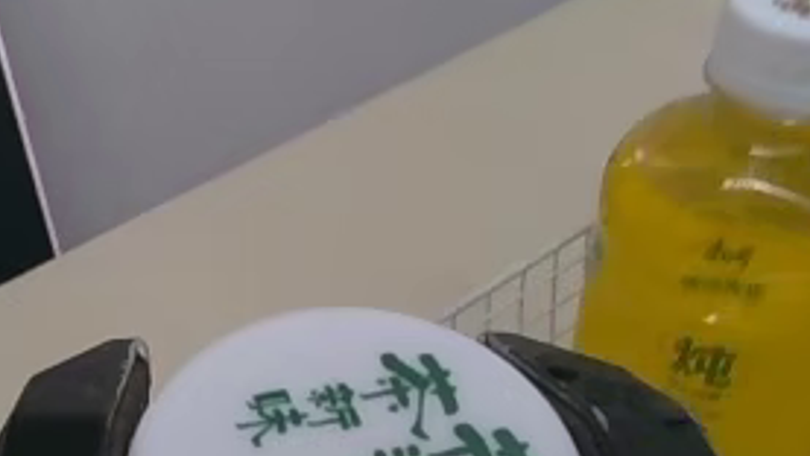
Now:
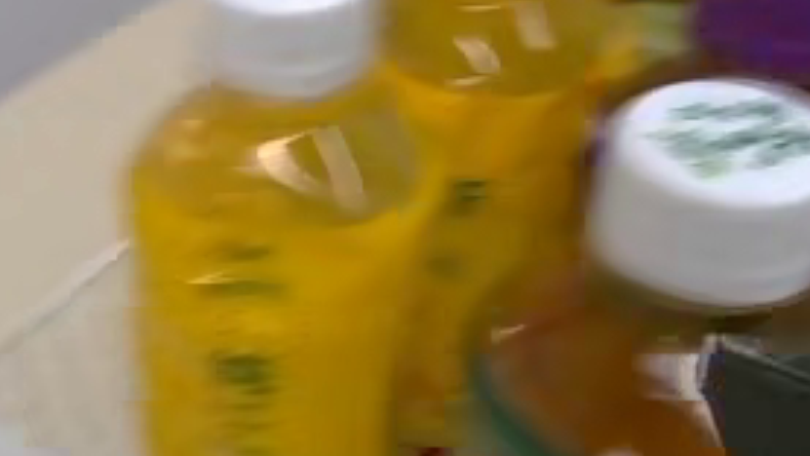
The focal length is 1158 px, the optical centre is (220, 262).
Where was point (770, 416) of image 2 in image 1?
on the gripper
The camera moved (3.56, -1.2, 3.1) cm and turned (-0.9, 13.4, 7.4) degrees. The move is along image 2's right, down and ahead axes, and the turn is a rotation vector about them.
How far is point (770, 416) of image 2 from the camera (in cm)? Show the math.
Same point in image 1: it moves with the camera, so can't triangulate
Depth ≈ 9.3 cm
